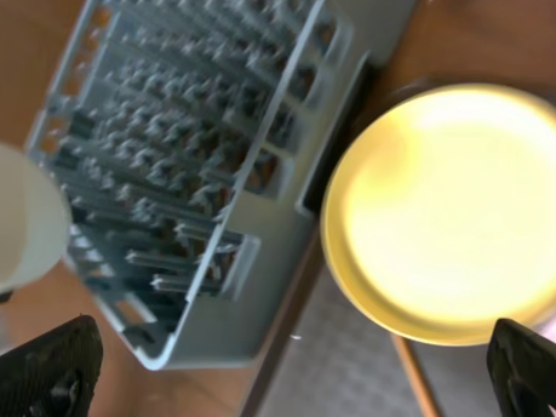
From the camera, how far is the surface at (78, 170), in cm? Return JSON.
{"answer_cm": 64.4}

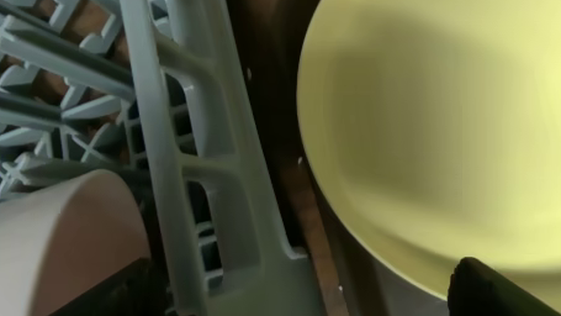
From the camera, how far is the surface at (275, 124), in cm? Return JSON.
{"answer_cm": 19.9}

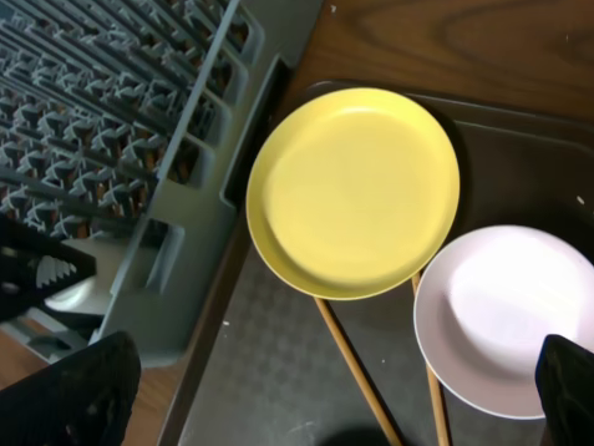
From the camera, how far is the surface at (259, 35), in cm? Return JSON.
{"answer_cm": 36.5}

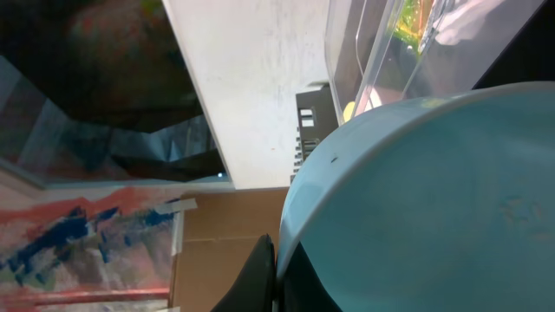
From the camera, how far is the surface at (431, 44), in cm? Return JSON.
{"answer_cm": 25.2}

